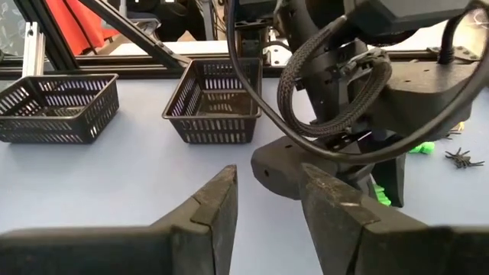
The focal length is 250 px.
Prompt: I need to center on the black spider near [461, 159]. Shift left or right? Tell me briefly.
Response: To center on the black spider near [461, 159], the arm must translate right.

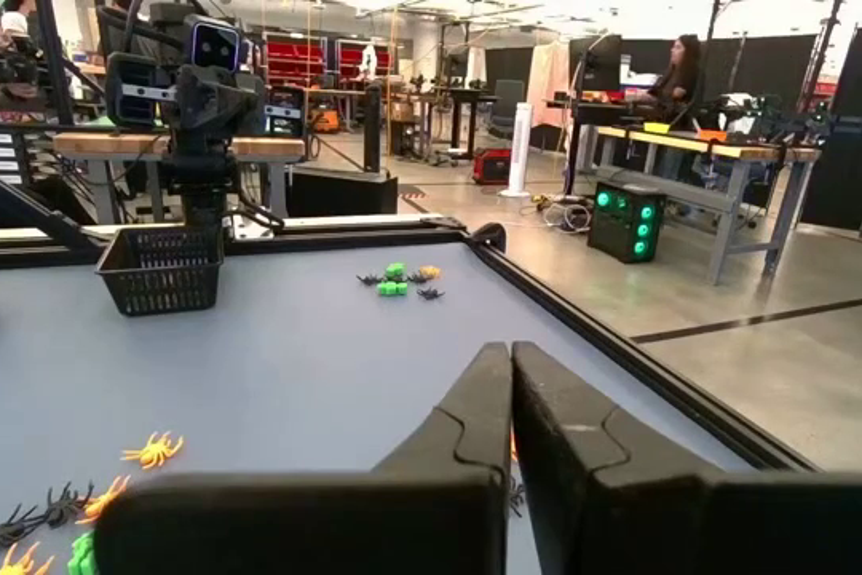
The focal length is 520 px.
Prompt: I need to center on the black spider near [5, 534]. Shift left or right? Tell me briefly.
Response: To center on the black spider near [5, 534], the arm must translate left.

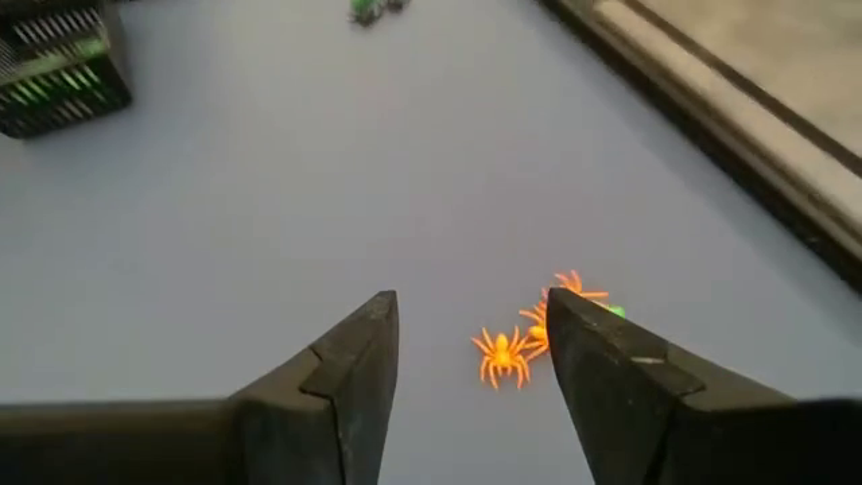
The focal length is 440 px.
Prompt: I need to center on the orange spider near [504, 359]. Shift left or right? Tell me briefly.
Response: To center on the orange spider near [504, 359], the arm must translate right.

